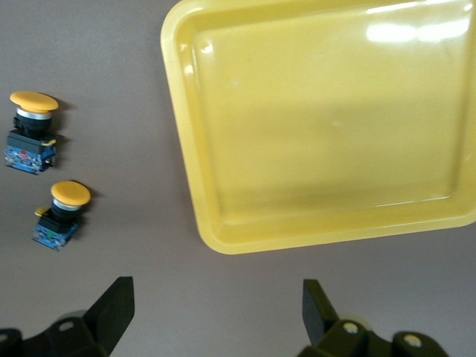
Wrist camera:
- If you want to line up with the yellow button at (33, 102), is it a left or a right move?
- Left.
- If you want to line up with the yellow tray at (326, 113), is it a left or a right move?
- Right.
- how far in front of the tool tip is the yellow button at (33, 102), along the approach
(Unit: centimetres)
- 12.9 cm.
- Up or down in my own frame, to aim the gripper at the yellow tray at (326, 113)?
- Up.
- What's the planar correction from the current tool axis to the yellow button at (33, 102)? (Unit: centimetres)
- Left by 18.8 cm and up by 12.1 cm.
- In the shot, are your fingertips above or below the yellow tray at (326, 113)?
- Below.
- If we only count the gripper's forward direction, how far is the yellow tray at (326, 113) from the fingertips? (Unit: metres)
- 0.161 m.
